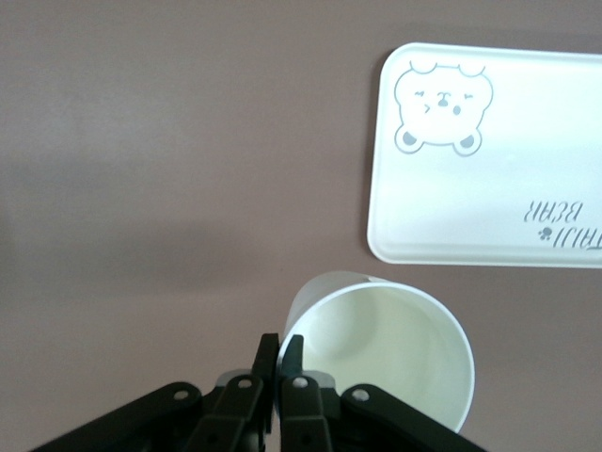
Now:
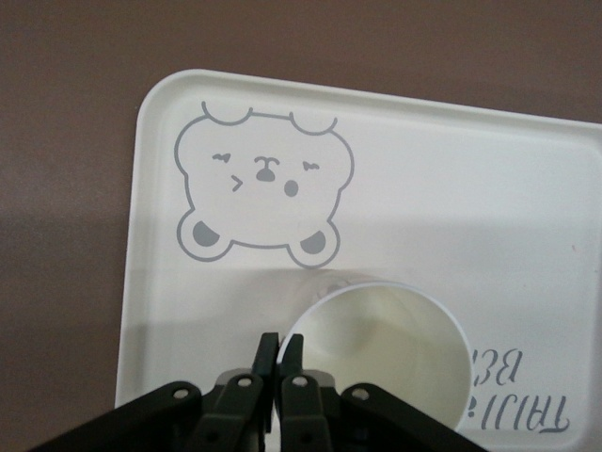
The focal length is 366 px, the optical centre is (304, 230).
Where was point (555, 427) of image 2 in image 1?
[597, 245]
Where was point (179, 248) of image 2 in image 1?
[395, 146]
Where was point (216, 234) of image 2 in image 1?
[415, 138]
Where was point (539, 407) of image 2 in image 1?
[589, 234]
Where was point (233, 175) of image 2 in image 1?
[425, 104]
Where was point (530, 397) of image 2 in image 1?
[584, 229]
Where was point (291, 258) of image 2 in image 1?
[454, 151]
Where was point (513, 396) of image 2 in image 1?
[573, 229]
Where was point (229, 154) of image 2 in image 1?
[423, 92]
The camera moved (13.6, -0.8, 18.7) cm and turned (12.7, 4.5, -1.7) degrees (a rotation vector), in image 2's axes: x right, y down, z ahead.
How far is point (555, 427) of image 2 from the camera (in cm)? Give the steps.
In image 1: (597, 245)
Lens distortion: small
Without the rotation = (597, 245) rotated by (-12.7, -4.5, 1.7) degrees = (560, 333)
Disparity in y = 333 - 427 = -94 px
Pixels from centre = 333 - 230 = 103 px
Depth = (focal length · move down - pixels from centre · move ahead) / disparity = (366 · (-0.8) - 103 · 18.7) / (-94) = (-292.8 - 1926.1) / (-94) = -2218.9 / (-94) = 23.6 cm
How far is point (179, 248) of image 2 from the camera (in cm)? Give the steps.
In image 1: (395, 146)
Lens distortion: small
Without the rotation = (395, 146) rotated by (-12.7, -4.5, 1.7) degrees = (364, 231)
Disparity in x = 364 - 179 = 185 px
Pixels from centre = 364 - 304 = 60 px
Depth = (focal length · move right - pixels from centre · move ahead) / disparity = (366 · 13.6 - 60 · 18.7) / 185 = (4977.6 - 1122) / 185 = 3855.6 / 185 = 20.8 cm
